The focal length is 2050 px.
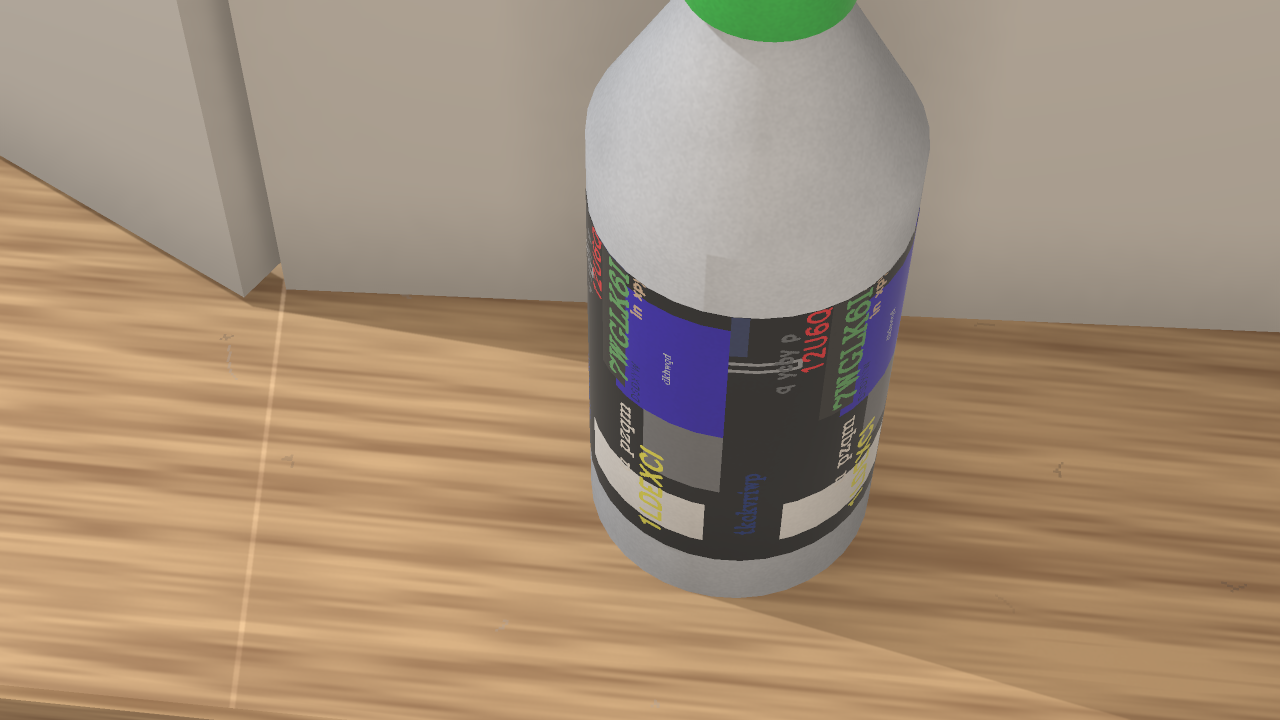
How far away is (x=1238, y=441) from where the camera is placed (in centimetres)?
46.1

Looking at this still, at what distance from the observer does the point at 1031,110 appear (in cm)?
42.6

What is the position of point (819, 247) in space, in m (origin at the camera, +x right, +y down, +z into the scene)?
(0.030, -0.019, 0.347)

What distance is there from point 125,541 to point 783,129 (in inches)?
7.35

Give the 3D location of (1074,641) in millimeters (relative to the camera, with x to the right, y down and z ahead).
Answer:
(91, 59, 429)

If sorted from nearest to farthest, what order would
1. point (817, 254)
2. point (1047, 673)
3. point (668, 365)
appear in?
1. point (817, 254)
2. point (668, 365)
3. point (1047, 673)

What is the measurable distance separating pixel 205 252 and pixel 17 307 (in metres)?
0.047

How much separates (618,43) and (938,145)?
2.87 inches

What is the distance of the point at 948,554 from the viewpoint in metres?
0.442

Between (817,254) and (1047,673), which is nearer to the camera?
(817,254)

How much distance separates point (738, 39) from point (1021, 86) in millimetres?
108

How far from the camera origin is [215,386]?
1.534 feet

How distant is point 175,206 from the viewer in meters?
0.468

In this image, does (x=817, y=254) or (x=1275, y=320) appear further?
(x=1275, y=320)

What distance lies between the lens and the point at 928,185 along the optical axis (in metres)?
0.446

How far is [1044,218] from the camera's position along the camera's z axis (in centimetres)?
45.2

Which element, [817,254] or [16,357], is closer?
[817,254]

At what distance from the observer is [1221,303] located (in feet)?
1.551

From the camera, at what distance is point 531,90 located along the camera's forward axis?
429 millimetres

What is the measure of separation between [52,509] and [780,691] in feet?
0.534

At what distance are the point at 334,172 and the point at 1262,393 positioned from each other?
0.216 metres

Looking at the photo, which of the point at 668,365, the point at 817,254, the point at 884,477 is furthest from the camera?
the point at 884,477

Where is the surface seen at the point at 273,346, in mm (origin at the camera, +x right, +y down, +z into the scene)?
(-85, -3, 475)
